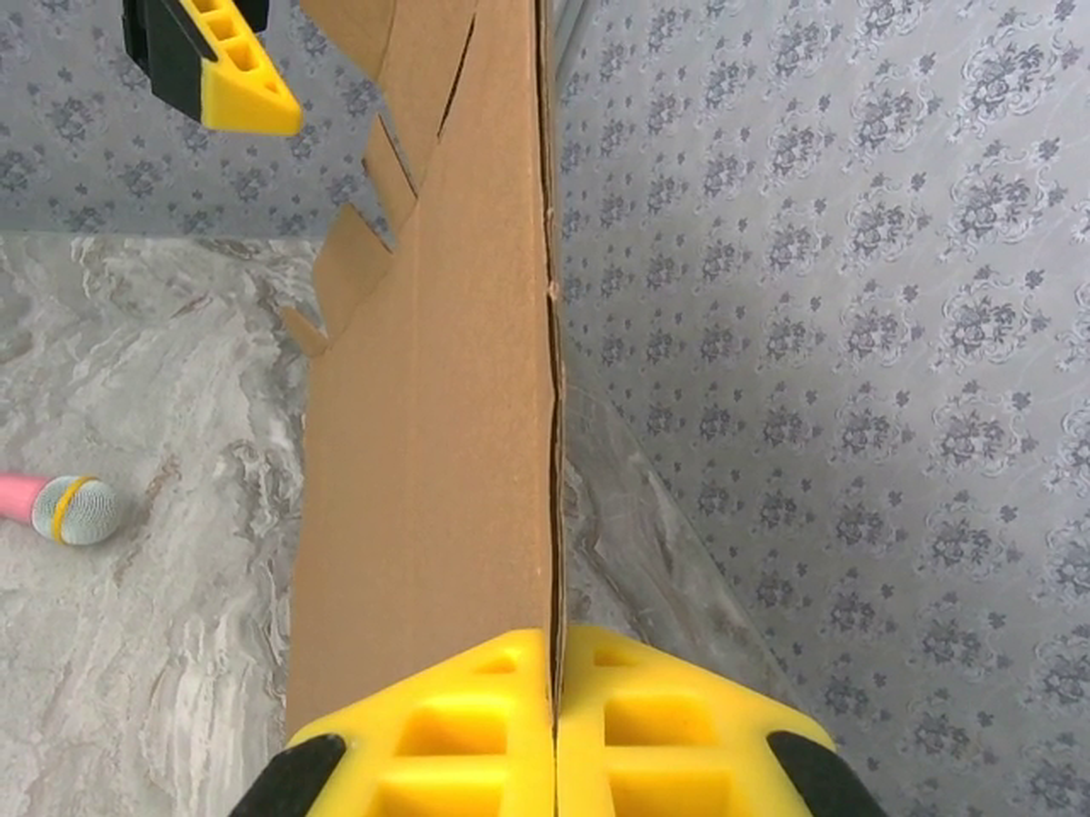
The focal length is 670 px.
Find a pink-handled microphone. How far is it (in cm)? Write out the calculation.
Location: (70, 509)
Opposite edges: (58, 541), (62, 478)
Size in pixels = sqrt((62 - 58)^2 + (541 - 478)^2) = 63 px
Real size ≈ 4.6 cm
Distance = focal length * real size / size in pixels = 670 * 4.6 / 63 = 48.9 cm
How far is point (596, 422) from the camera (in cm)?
81.0
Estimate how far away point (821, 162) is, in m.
0.59
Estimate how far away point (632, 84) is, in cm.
76.9
